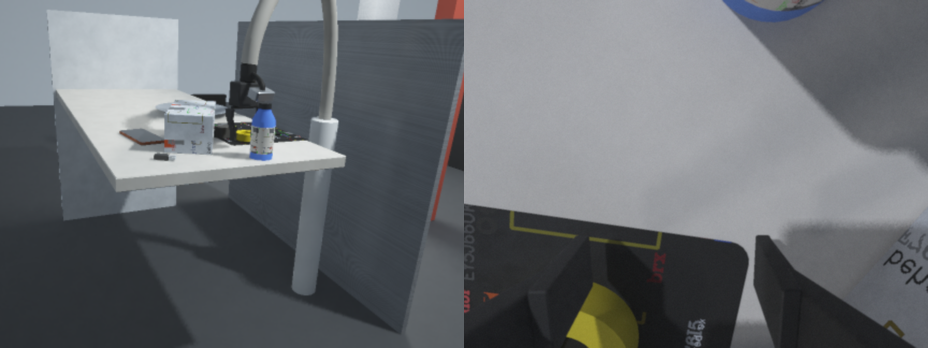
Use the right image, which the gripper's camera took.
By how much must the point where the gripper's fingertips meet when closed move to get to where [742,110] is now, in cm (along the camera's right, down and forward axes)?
(2.7, -5.8, 0.4)

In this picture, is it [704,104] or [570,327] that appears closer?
[570,327]

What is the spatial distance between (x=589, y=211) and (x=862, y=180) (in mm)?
113

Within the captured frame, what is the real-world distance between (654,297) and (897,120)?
125mm

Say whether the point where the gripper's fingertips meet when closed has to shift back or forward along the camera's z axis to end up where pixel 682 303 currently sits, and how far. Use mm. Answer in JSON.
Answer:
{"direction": "forward", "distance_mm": 22}

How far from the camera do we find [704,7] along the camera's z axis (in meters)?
0.114

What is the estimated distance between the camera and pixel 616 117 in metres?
0.121

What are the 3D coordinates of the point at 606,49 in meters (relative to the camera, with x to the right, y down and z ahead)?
(-0.033, -0.046, 0.116)

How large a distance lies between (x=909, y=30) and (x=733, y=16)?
0.066 m

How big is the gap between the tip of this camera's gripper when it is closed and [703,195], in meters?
0.029

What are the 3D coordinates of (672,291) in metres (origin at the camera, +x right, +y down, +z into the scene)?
(-0.010, 0.052, 0.139)

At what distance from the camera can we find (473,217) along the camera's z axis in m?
0.129

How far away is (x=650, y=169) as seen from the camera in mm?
127

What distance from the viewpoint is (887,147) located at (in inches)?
5.02

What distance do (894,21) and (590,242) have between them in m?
0.146

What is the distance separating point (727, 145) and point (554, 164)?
6.9 centimetres

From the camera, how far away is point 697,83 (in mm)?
120

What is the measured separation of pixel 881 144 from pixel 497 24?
15.3cm

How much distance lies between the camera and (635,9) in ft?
0.371

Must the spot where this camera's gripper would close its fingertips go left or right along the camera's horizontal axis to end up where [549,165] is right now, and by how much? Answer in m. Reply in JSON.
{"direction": "left", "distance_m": 0.049}

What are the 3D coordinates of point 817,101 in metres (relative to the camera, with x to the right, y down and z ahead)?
(0.047, -0.028, 0.122)

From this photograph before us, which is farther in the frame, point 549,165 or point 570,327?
point 549,165

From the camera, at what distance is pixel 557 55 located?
11.6 centimetres

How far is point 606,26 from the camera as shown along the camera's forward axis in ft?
0.374
